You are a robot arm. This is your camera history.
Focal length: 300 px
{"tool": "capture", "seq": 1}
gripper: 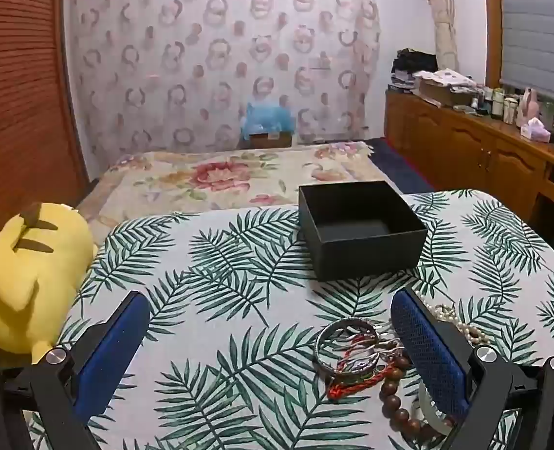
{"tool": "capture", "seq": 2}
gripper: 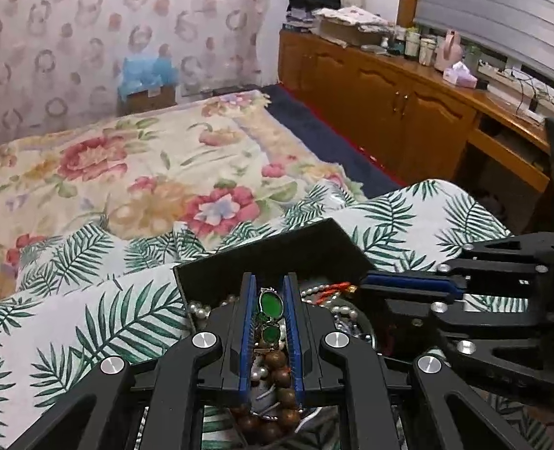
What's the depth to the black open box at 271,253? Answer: 0.22 meters
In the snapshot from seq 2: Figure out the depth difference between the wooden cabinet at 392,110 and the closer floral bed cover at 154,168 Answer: 0.48 meters
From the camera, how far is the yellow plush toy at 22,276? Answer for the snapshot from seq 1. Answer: 0.40 meters
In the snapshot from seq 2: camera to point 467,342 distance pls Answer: 0.10 meters
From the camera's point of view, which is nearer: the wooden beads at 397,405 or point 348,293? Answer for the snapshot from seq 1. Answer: the wooden beads at 397,405
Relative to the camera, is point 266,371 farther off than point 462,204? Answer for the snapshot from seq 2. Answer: no
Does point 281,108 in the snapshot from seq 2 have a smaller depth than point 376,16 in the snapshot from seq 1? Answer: yes
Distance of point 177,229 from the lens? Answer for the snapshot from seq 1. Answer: 0.42 meters
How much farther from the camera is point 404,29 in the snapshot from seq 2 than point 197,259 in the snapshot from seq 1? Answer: 1.02 meters
